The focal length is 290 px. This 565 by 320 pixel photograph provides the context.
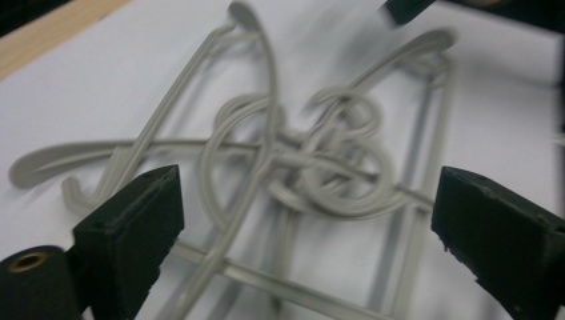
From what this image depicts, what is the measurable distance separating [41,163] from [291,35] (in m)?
0.280

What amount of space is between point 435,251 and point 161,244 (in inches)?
7.92

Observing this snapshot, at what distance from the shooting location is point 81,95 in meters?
0.279

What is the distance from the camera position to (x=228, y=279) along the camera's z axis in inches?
7.62

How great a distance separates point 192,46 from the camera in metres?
0.331

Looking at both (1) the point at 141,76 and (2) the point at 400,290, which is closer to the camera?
(2) the point at 400,290

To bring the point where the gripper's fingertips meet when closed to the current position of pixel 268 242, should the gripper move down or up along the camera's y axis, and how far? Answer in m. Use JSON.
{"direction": "down", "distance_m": 0.052}

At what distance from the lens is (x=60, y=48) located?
0.313m

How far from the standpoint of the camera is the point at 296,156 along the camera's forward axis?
0.220 metres

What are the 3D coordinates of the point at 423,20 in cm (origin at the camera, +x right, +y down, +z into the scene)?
(18.5, -18.4, 37.8)

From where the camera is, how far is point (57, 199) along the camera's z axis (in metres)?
0.220

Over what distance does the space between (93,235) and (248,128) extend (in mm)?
213

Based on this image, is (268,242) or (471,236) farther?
(268,242)

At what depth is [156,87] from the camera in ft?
0.955

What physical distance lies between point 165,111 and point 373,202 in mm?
201

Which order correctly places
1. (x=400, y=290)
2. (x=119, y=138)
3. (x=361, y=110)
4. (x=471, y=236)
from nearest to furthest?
1. (x=471, y=236)
2. (x=400, y=290)
3. (x=119, y=138)
4. (x=361, y=110)

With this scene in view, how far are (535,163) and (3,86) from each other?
50.5cm

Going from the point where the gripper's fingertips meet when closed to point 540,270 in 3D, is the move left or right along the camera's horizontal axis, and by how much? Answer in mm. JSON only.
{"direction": "right", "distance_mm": 47}

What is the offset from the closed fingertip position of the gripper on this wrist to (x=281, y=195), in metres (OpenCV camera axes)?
(-0.010, 0.018, 0.097)

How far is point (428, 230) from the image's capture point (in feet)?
0.724

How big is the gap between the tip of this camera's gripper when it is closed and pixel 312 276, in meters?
0.111

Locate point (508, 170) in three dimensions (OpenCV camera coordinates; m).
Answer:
(0.201, 0.009, 0.255)

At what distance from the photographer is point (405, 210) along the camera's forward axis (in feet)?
0.751

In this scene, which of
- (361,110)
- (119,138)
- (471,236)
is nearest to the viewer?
(471,236)

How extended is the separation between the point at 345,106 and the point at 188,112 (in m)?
0.152

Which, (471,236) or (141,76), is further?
(141,76)

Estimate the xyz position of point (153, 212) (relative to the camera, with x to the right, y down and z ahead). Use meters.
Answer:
(-0.034, 0.014, 0.075)
